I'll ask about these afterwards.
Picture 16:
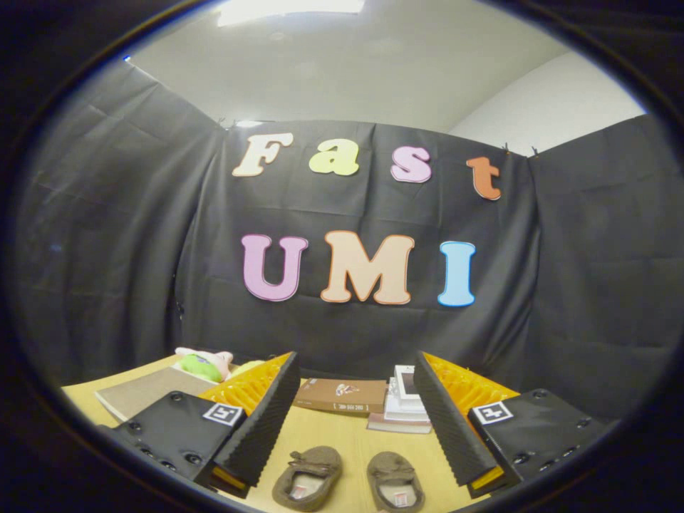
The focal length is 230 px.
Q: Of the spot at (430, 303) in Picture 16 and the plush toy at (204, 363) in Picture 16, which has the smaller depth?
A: the plush toy at (204, 363) in Picture 16
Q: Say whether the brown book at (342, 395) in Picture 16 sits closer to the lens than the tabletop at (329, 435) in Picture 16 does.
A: no
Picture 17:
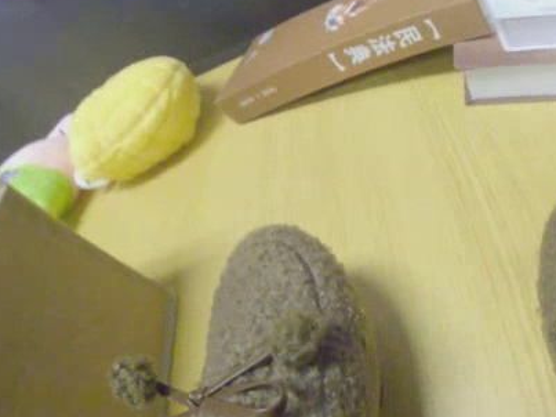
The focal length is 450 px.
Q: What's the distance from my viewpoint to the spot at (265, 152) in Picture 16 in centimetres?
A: 114.4 centimeters
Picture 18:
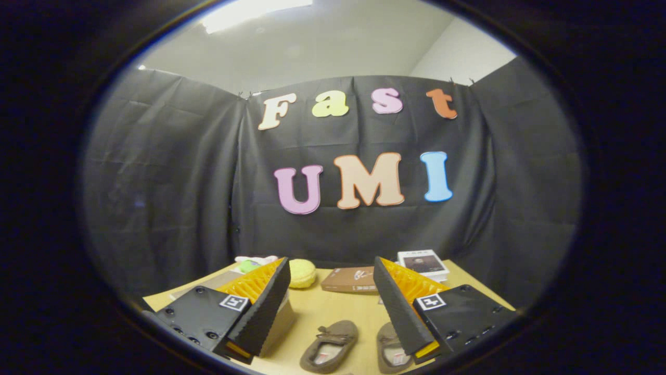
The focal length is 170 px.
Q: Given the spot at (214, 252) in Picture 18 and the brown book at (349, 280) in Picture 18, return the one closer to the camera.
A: the brown book at (349, 280) in Picture 18
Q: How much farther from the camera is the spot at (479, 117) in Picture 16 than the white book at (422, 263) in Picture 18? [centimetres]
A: 103.4 centimeters
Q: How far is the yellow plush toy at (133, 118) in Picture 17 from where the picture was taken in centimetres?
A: 43.1 centimeters
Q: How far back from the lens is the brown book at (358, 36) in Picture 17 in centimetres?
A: 34.7 centimeters
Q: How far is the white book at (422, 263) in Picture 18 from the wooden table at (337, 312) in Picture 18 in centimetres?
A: 35.9 centimeters
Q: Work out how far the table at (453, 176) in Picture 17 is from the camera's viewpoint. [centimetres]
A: 27.5 centimeters
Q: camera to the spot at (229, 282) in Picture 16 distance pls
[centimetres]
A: 97.0 centimeters
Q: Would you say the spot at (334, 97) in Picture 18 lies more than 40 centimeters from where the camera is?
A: yes
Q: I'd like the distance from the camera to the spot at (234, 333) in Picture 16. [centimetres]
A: 90.8 centimeters
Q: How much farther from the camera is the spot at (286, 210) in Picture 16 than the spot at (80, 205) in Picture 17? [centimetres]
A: 45.5 centimeters
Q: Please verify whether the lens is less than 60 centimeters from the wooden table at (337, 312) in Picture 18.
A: yes
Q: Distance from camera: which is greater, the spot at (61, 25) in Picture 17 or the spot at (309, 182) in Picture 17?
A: the spot at (61, 25) in Picture 17
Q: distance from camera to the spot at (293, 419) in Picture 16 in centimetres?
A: 45.4 centimeters
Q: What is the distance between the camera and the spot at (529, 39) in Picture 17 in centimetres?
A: 27.1 centimeters
